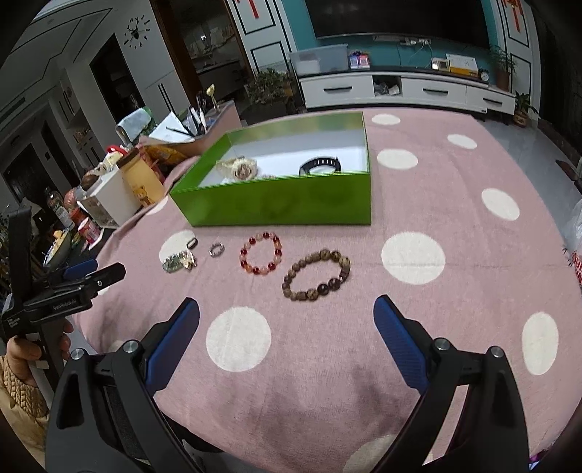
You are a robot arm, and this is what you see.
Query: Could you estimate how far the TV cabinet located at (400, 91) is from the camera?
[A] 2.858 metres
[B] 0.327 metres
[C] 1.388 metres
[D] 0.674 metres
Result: C
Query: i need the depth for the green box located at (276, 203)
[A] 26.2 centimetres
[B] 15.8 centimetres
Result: A
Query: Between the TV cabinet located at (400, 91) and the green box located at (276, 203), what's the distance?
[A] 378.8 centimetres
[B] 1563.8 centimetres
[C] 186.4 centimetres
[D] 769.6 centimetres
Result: C
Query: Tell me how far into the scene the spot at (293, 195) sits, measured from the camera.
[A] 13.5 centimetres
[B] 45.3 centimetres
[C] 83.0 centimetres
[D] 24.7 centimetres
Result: D
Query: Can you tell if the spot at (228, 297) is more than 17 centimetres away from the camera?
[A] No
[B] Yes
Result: B
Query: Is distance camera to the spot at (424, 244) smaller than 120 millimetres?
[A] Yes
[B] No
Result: B
